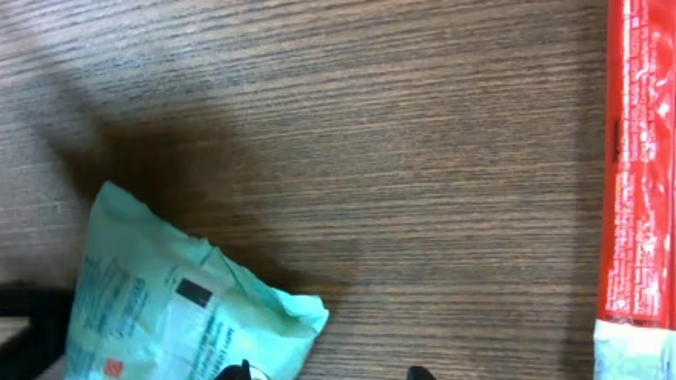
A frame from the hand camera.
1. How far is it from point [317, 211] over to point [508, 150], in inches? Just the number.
2
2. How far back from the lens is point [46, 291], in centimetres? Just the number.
16
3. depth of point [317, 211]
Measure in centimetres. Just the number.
15
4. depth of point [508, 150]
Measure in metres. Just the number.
0.14
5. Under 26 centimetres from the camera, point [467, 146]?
Yes
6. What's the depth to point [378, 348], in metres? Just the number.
0.15
